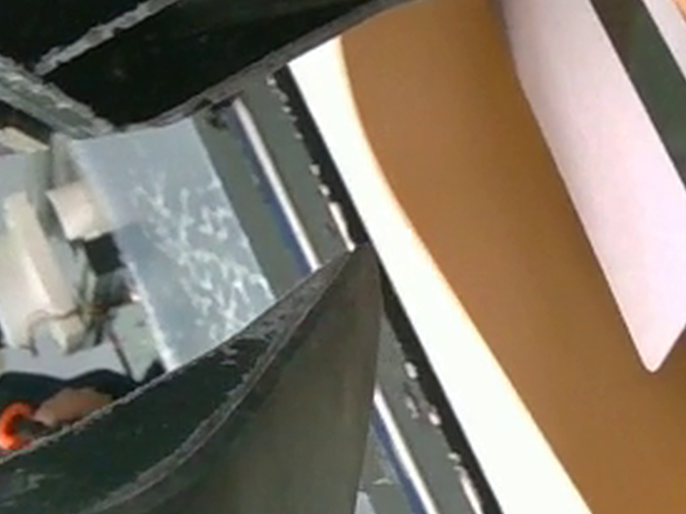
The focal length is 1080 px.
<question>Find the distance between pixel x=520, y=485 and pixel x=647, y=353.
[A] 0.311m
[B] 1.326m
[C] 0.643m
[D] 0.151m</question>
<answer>D</answer>
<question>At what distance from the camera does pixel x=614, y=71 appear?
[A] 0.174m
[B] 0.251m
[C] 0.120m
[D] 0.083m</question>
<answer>A</answer>
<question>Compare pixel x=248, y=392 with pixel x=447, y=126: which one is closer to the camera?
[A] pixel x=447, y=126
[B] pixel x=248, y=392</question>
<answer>B</answer>
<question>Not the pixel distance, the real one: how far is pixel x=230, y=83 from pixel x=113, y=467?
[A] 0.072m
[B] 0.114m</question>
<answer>B</answer>
